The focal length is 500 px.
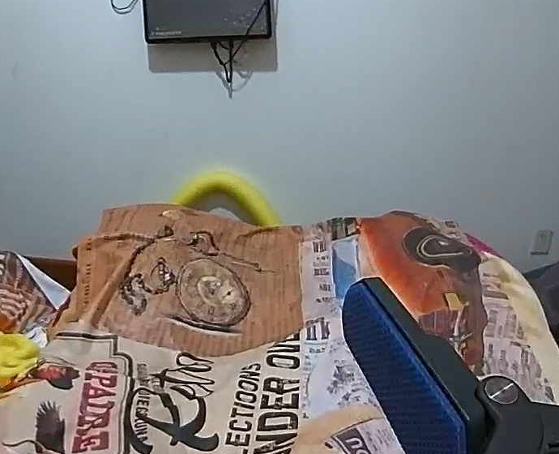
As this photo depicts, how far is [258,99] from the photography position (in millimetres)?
1574

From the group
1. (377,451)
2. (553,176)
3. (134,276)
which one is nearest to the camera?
(377,451)

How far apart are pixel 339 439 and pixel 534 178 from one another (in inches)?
60.70

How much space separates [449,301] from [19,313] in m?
0.903

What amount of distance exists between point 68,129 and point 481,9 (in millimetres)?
1491

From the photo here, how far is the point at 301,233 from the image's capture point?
107.9 centimetres

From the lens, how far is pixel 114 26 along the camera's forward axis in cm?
148.7

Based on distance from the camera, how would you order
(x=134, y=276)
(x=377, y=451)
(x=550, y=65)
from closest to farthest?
(x=377, y=451) → (x=134, y=276) → (x=550, y=65)

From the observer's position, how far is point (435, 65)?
152.8cm

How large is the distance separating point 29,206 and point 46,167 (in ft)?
0.593

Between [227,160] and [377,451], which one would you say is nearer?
[377,451]

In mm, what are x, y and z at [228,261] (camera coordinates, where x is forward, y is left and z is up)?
(905, 92, -62)

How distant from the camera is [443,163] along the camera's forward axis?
1.644m

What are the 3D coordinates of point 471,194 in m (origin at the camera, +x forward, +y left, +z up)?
(1.681, -0.685, 0.088)

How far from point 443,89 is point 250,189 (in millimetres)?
729

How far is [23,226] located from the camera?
1.750m

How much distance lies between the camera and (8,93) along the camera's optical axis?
5.128 feet

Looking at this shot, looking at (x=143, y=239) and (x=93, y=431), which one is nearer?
(x=93, y=431)

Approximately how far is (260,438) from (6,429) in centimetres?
25.5

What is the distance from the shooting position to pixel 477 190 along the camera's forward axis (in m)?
1.676

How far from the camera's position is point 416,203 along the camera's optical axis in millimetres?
1695

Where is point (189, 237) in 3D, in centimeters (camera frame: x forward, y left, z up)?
(88.7, 16.0, -2.0)
